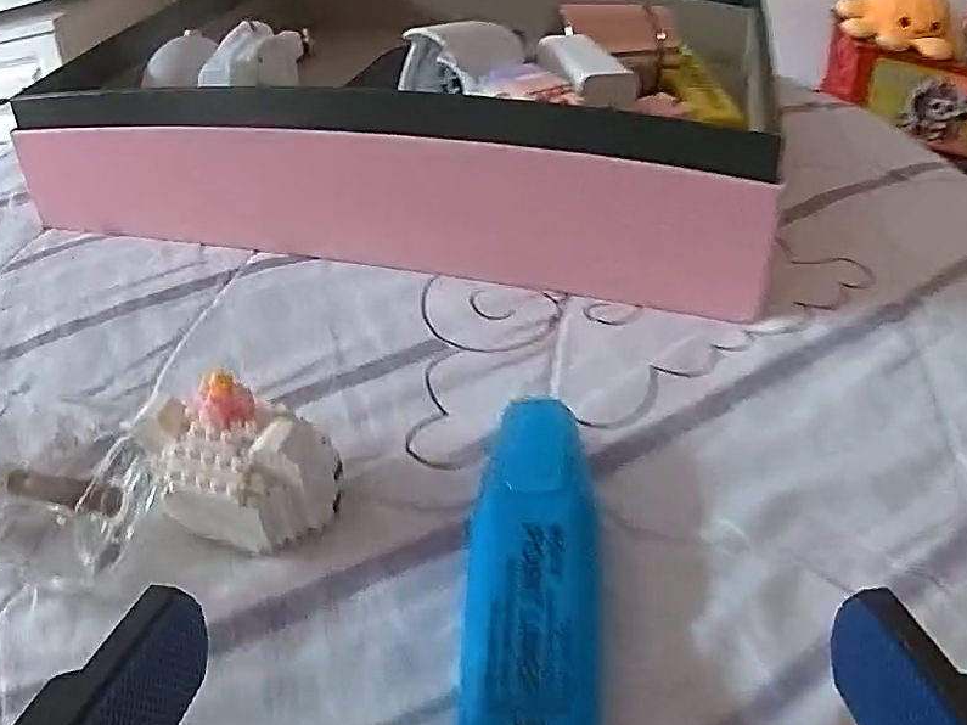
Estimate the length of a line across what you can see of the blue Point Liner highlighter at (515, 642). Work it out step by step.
Physical size ~ 2.4 cm
Edges: (462, 641), (599, 646)
Apparent size = sqrt((599 - 462)**2 + (646 - 641)**2) = 137 px
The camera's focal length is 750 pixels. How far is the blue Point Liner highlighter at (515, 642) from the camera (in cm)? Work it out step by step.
Distance = focal length * physical size / apparent size = 750 * 2.4 / 137 = 13.1 cm
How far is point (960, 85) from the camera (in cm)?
95.8
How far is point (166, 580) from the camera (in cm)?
14.9
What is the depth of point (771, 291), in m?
0.223
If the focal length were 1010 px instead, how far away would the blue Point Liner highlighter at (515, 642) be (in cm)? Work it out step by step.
Distance = focal length * physical size / apparent size = 1010 * 2.4 / 137 = 17.7 cm
